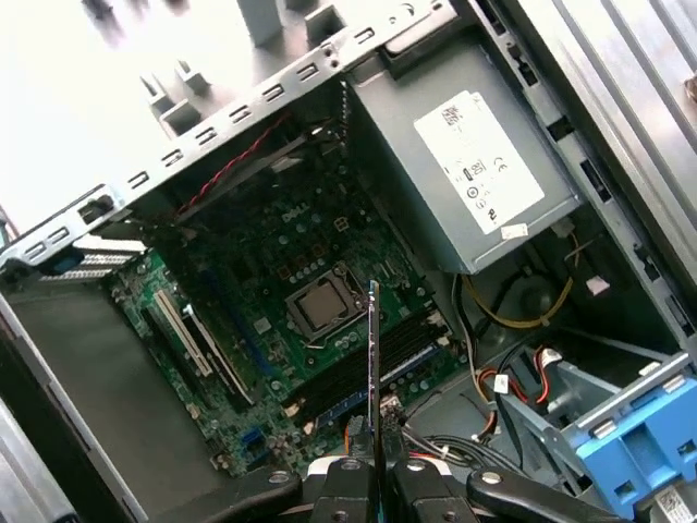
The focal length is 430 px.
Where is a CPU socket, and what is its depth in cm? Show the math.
Position in the image: (330, 300)
Edge pixels: (295, 322), (357, 283)
Size in pixels = √((357 - 295)² + (322 - 283)²) = 73 px
Physical size ≈ 6.6 cm
Distance from the camera = focal length × physical size / size in pixels = 430 × 6.6 / 73 = 38.9 cm
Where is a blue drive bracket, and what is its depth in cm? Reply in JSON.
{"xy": [649, 449], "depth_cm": 24.6}
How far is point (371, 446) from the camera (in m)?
0.13
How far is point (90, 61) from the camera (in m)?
0.40
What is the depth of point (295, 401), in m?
0.38
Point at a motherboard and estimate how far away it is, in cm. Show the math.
Position in the image: (245, 300)
Edge pixels: (171, 385), (402, 245)
Size in pixels = √((402 - 171)² + (385 - 245)²) = 270 px
Physical size ≈ 24.6 cm
Distance from the camera = focal length × physical size / size in pixels = 430 × 24.6 / 270 = 39.2 cm
